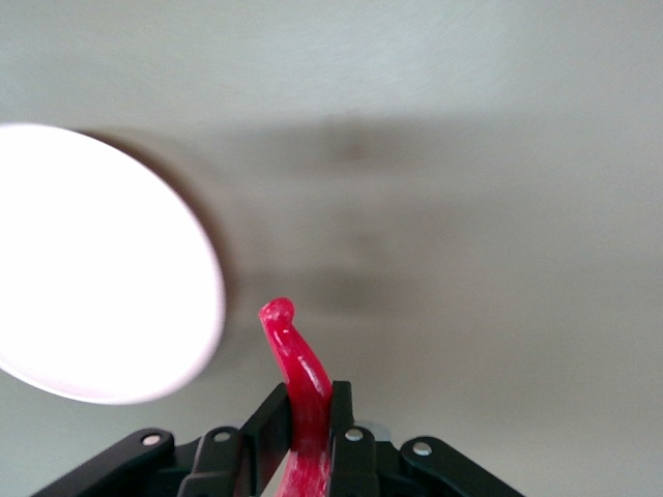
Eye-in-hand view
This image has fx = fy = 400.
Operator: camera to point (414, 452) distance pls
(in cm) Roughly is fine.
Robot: 11
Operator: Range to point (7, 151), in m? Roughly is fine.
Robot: 0.24
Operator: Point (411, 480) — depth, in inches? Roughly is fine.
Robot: 4
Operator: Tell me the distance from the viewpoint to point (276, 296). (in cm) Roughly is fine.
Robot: 28
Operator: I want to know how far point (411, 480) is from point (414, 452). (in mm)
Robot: 7
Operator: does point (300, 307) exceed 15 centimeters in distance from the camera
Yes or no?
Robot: yes
